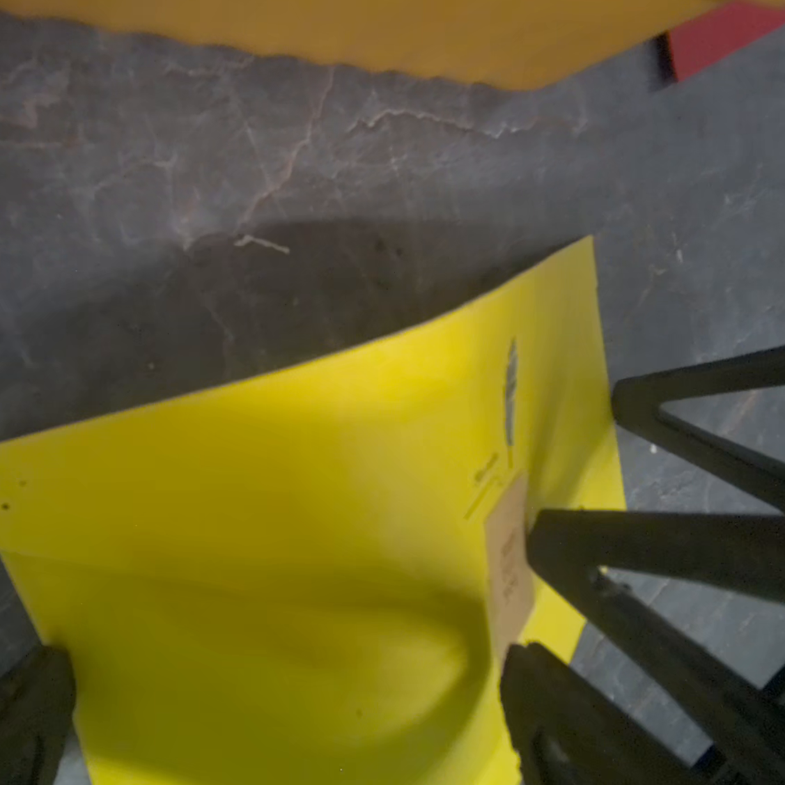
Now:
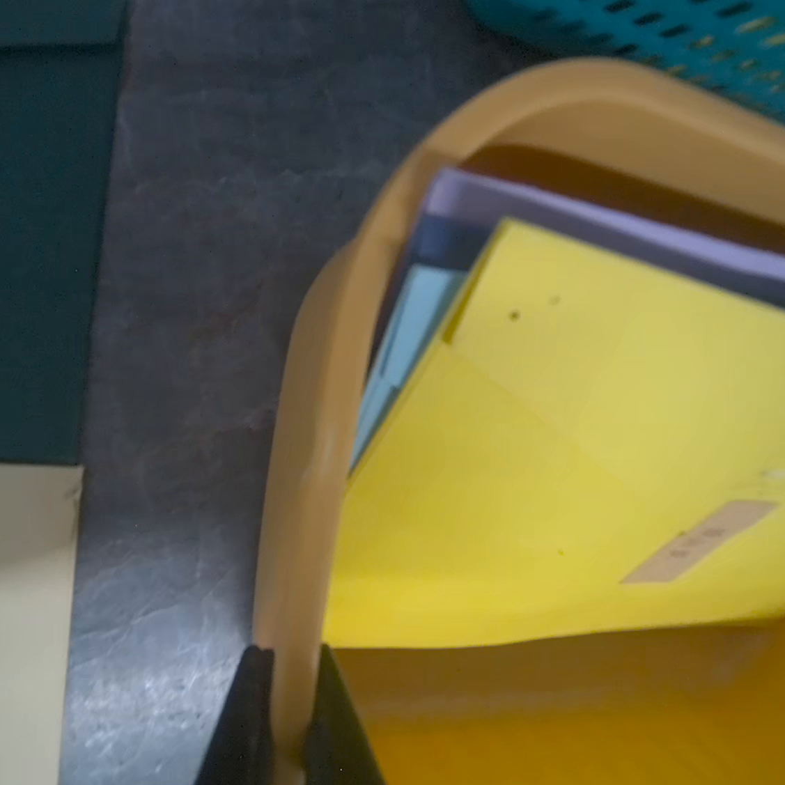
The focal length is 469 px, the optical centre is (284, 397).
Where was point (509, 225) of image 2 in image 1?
moved
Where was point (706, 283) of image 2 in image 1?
moved
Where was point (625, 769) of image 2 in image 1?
out of view
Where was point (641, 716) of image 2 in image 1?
out of view
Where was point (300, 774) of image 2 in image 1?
moved
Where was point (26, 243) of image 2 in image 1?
out of view
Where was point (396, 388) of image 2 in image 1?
moved
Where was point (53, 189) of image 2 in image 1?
out of view
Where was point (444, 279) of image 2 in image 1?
moved
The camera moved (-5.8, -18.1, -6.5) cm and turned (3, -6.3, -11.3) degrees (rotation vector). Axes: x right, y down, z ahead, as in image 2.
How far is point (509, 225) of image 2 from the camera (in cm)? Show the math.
In image 1: it moved, so can't triangulate
Depth by eye ~ 7.4 cm
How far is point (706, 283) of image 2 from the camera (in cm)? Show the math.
In image 1: it moved, so can't triangulate
Depth by eye ~ 8.6 cm
